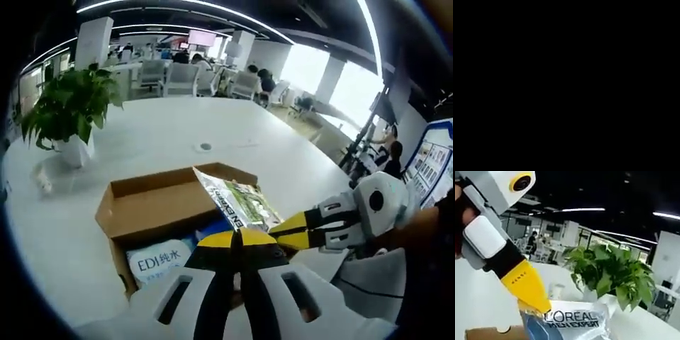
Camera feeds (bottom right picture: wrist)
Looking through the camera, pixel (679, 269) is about 441.3 centimeters away.
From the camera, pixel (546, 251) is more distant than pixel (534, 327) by 598.9 centimeters.
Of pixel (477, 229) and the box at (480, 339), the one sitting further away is the box at (480, 339).
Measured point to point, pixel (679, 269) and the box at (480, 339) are 553.6 centimeters apart.
